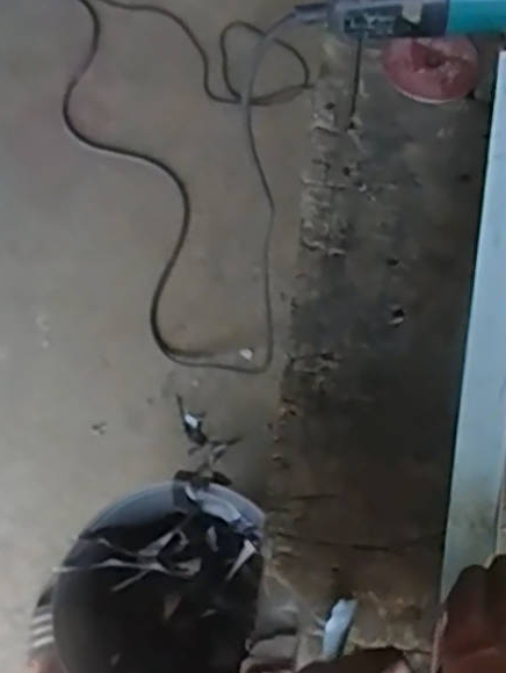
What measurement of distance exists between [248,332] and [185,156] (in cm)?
44.1

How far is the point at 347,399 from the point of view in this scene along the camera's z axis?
2.029 feet

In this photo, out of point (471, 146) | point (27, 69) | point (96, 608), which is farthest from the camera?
point (27, 69)

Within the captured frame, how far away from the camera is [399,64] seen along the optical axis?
0.731 m

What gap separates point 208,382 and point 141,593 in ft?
1.579

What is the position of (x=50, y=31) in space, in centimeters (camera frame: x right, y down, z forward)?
(-45.2, -68.1, 189.1)

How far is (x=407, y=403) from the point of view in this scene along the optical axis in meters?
0.605

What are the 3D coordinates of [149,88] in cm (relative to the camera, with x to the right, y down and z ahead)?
(-22.2, -53.3, 179.2)

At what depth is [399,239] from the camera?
26.21 inches

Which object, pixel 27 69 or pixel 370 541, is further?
pixel 27 69

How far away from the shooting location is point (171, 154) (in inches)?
67.76

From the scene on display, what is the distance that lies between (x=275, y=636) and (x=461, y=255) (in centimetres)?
33.8

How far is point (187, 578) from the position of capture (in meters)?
1.121

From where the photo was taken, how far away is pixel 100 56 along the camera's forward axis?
1.845 m

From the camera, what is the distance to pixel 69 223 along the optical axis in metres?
1.707

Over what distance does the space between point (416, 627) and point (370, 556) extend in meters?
0.059

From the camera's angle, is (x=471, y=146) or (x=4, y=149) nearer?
(x=471, y=146)

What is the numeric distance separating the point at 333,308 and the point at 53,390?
1.005 meters

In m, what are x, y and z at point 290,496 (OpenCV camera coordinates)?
(0.028, 0.120, 0.586)

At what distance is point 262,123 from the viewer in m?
1.725

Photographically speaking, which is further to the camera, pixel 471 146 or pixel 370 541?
pixel 471 146

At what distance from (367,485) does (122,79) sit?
1450mm

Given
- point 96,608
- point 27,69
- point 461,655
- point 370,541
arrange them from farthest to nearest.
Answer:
1. point 27,69
2. point 96,608
3. point 370,541
4. point 461,655
